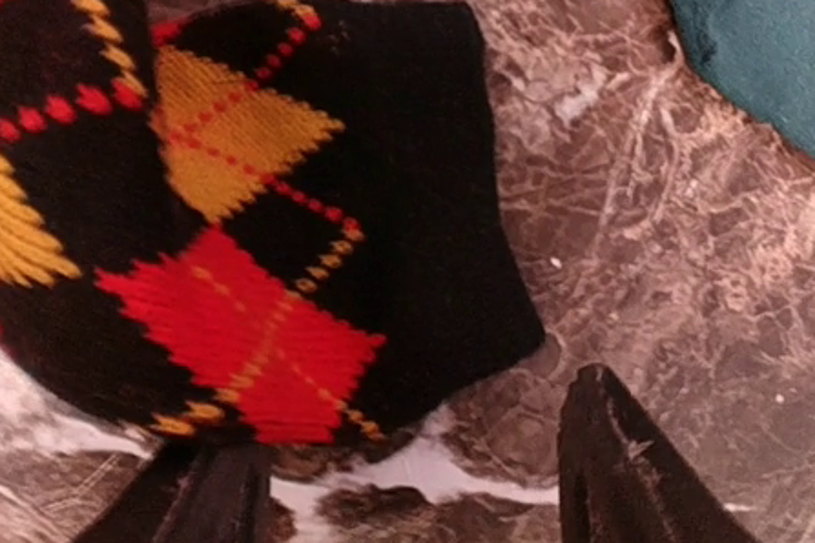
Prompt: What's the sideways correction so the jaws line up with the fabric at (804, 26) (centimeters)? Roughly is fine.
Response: 10 centimeters to the right

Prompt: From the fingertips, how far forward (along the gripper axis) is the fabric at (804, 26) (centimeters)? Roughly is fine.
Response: roughly 9 centimeters

